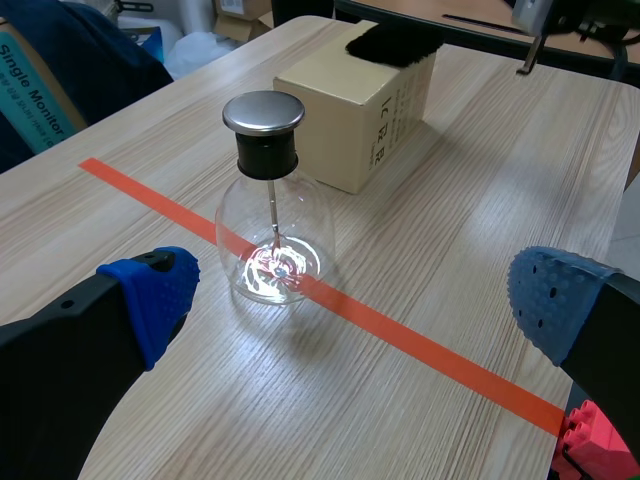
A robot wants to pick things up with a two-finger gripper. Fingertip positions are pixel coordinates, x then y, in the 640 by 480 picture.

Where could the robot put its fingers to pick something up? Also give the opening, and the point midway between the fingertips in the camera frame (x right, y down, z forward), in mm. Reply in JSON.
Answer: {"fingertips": [[214, 176], [328, 139]], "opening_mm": 80, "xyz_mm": [-32, -58, 251]}

